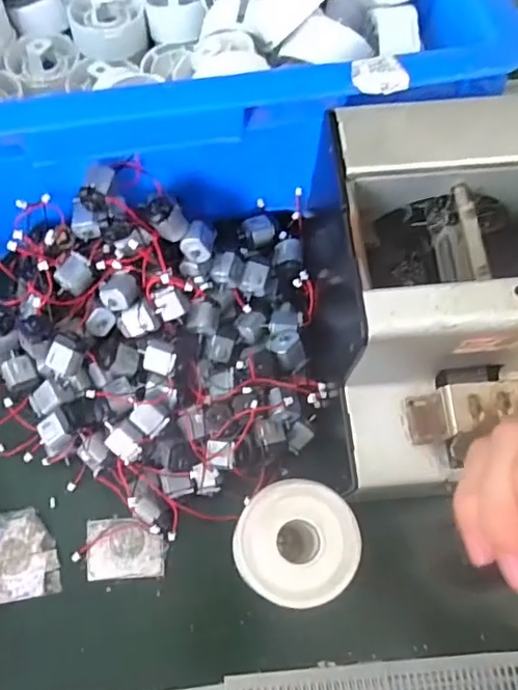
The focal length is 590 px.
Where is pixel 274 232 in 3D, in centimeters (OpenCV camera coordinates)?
(1.0, -7.4, 39.8)

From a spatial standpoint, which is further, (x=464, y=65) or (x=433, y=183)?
(x=464, y=65)

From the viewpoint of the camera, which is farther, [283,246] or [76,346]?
[283,246]

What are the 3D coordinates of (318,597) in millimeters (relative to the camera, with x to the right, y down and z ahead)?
(30, 128, 290)

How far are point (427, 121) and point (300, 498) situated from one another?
0.201 meters

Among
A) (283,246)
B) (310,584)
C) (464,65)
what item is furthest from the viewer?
(283,246)

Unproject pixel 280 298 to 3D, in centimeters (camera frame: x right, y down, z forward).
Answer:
(1.4, -3.0, 39.6)

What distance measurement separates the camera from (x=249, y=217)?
1.330 ft

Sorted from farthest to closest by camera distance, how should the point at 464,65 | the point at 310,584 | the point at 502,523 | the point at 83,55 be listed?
the point at 83,55 > the point at 464,65 > the point at 310,584 > the point at 502,523

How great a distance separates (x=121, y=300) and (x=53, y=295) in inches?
1.62

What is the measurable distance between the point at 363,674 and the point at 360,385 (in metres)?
0.169

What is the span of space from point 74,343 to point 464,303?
0.210 metres

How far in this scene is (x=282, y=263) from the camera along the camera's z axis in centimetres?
38.5

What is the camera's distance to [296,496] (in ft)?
1.009

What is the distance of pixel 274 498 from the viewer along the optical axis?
307 millimetres

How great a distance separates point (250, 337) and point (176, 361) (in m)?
0.058

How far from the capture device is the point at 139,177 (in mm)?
350

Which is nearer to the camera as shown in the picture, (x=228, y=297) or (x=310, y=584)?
(x=310, y=584)

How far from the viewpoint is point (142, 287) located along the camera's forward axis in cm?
35.3

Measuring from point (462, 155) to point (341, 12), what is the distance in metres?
0.152

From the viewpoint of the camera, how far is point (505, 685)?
31.4 cm

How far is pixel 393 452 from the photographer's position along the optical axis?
302mm

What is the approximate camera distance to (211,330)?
0.364m
